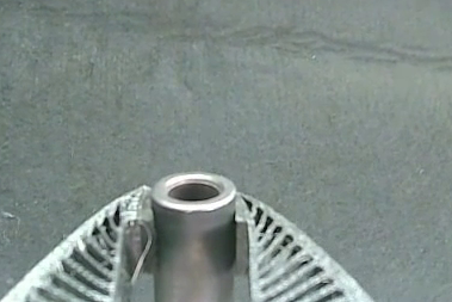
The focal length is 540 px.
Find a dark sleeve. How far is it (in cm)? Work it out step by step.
Location: (192, 275)
Opposite edges: (153, 261), (235, 261)
Apparent size = 235 - 153 = 82 px
Physical size ≈ 1.9 cm
Distance from the camera = focal length * physical size / apparent size = 540 * 1.9 / 82 = 12.5 cm
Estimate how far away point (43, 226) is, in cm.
25.1
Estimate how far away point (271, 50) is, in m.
0.34
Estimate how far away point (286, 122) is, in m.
0.32
